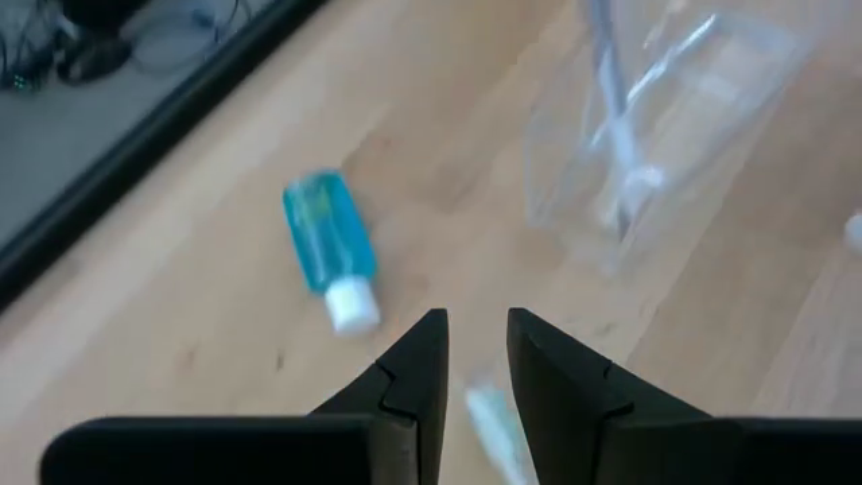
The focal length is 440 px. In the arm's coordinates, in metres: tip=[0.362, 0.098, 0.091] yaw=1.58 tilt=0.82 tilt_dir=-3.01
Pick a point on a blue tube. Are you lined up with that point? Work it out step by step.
Blue tube: at (330, 248)
Where the gripper would land if lowered straight down: (485, 385)
Offset right in the picture ≈ -0.071 m
Offset up in the picture ≈ 0.064 m
Picture right, in the arm's axes = (cos(yaw), sin(yaw)) = (cos(1.58), sin(1.58)) = (-0.009, 1.000)
Picture up, in the arm's axes = (-sin(yaw), cos(yaw)) = (-1.000, -0.009)
Move = offset right * picture right + offset up * picture up = -0.071 * (-0.009, 1.000) + 0.064 * (-1.000, -0.009) = (-0.063, -0.072) m
Goal = tip + move = (0.362, 0.098) + (-0.063, -0.072) = (0.299, 0.026) m
Length of the move = sqrt((-0.063)^2 + (-0.072)^2) = 0.096 m
Lined up (within 0.02 m)? 0.096 >= 0.02, so no
